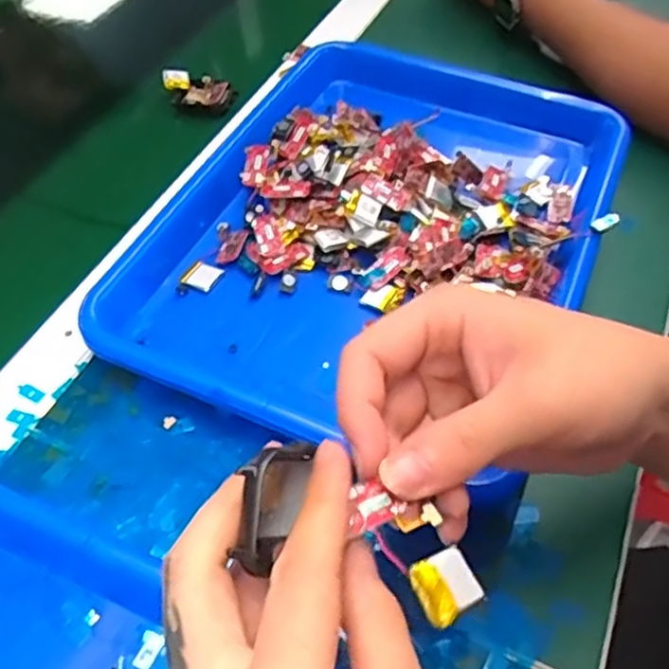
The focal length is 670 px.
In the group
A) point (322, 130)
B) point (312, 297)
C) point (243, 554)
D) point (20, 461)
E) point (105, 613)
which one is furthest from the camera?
point (322, 130)

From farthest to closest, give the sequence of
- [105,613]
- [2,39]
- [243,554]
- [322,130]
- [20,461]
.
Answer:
[2,39] > [322,130] > [20,461] > [105,613] > [243,554]

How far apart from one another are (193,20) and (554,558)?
185.7 centimetres

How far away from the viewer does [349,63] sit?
52.5cm

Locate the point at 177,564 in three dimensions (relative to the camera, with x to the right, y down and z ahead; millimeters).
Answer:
(-43, 64, 185)

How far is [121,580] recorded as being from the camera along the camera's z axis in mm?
290

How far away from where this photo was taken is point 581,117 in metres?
0.479

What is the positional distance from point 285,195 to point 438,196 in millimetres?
98

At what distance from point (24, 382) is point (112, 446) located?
70 millimetres

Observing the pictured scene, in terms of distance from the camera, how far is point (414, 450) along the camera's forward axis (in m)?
0.218

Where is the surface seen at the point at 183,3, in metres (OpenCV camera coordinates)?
(-0.412, -0.903, 1.820)

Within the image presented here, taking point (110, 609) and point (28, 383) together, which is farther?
point (28, 383)

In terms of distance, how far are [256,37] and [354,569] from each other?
1.257 meters

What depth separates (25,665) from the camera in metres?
0.284

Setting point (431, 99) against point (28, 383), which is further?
point (431, 99)

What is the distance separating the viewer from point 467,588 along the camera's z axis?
0.209 m

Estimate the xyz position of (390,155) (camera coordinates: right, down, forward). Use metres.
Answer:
(0.037, -0.117, 0.437)

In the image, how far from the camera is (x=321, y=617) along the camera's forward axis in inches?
6.81

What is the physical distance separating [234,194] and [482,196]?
0.163m

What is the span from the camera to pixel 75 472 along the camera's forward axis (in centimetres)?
33.9

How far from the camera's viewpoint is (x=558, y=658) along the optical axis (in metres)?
0.290

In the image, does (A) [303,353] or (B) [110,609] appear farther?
(A) [303,353]

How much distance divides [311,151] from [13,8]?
3.607 ft
